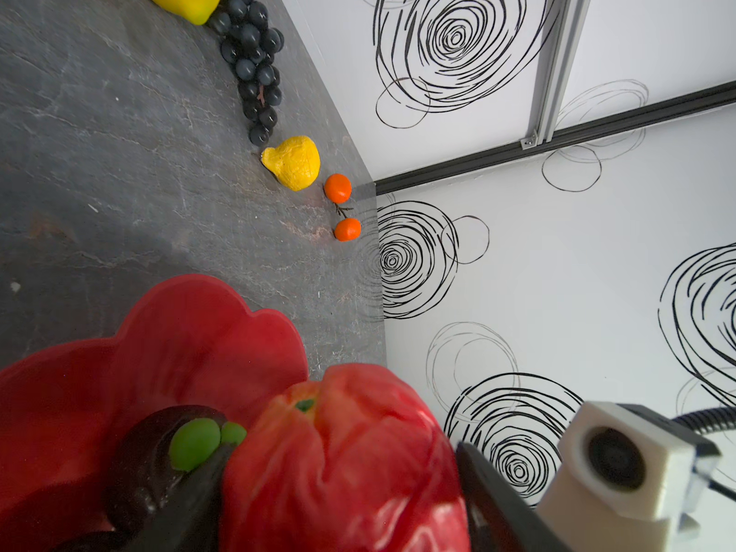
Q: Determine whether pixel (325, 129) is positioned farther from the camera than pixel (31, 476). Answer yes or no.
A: Yes.
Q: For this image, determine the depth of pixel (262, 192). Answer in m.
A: 0.324m.
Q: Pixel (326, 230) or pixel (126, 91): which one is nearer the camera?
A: Pixel (126, 91).
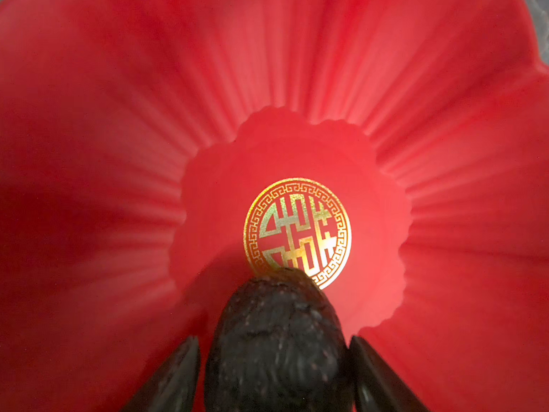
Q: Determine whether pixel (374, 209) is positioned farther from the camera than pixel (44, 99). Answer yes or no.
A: Yes.
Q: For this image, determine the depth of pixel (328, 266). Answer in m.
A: 0.132m.
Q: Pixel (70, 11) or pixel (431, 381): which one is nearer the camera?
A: Pixel (70, 11).
